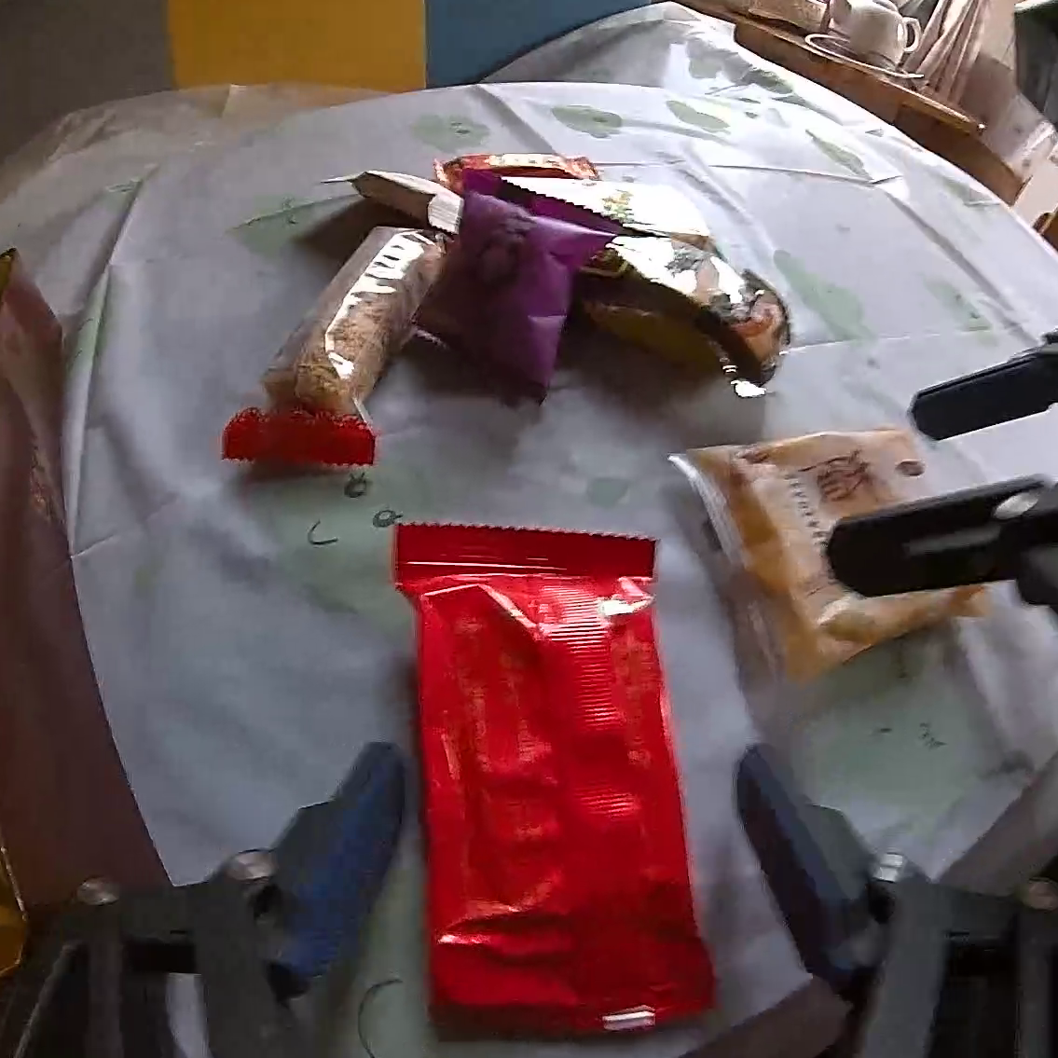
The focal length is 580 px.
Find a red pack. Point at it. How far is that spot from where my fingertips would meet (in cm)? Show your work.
Where the fingertips would meet: at (567, 745), depth ≈ 13.1 cm
Red pack: at (558, 872), depth ≈ 10.5 cm
Ahead = object depth - fingertip depth = 10.5 - 13.1 = -2.6 cm
Right of the fingertips ≈ -0.2 cm
Down from the fingertips ≈ 2.0 cm
Straight-line distance = √(ahead² + right² + down²) = √((-2.6)² + (-0.2)² + 2.0²) = 3.3 cm
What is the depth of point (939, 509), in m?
0.09
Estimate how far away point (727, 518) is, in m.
0.15
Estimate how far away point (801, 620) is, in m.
0.13
